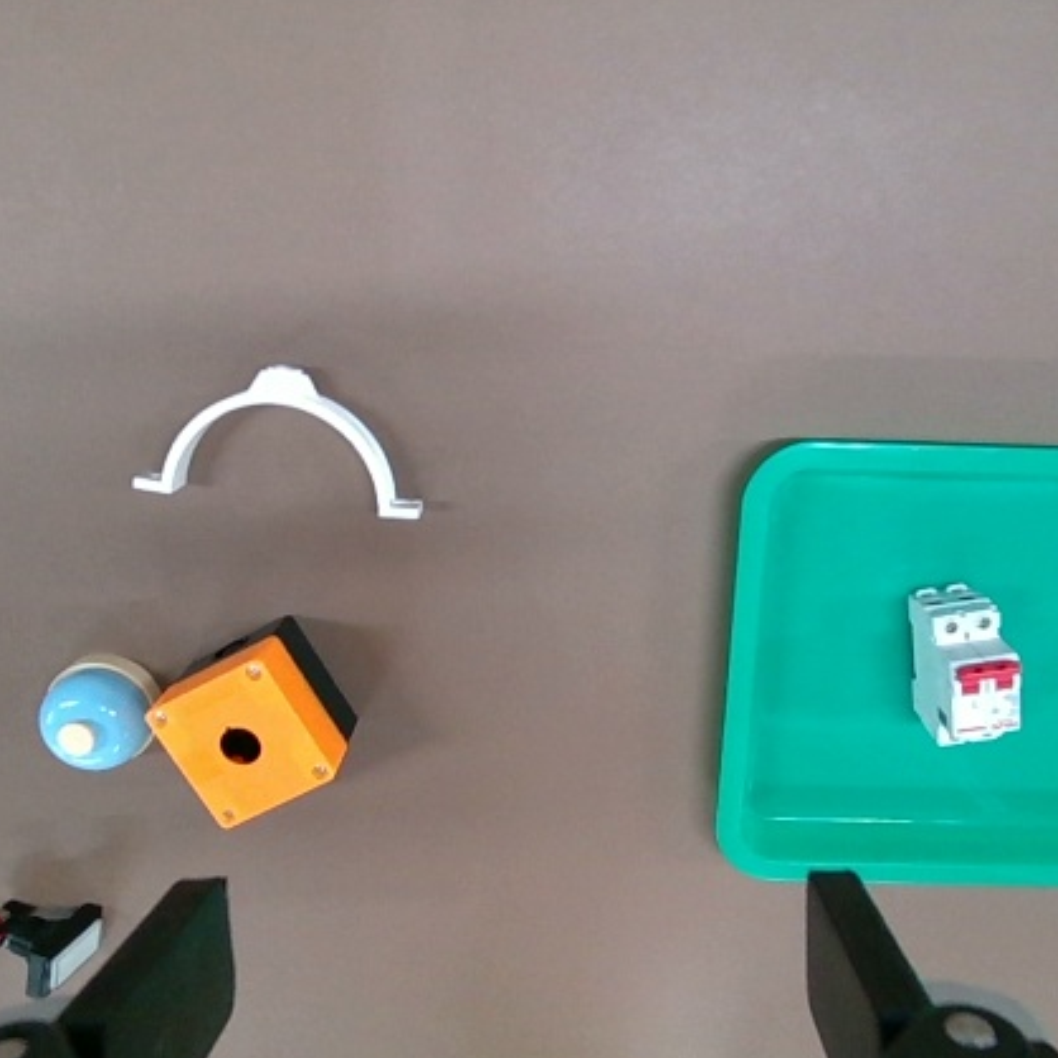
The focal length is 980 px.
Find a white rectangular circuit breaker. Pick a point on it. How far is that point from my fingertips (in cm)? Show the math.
Where the fingertips would meet: at (518, 892), depth ≈ 16.4 cm
White rectangular circuit breaker: at (968, 672), depth ≈ 49.8 cm
Forward = object depth − fingertip depth = 49.8 − 16.4 = 33.4 cm
Right of the fingertips ≈ 20.7 cm
Down from the fingertips ≈ 1.0 cm
Straight-line distance = √(forward² + right² + down²) = √(33.4² + 20.7² + 1.0²) = 39.3 cm
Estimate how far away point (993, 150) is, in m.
0.486
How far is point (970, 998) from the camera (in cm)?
63.1
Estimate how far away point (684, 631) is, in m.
0.559
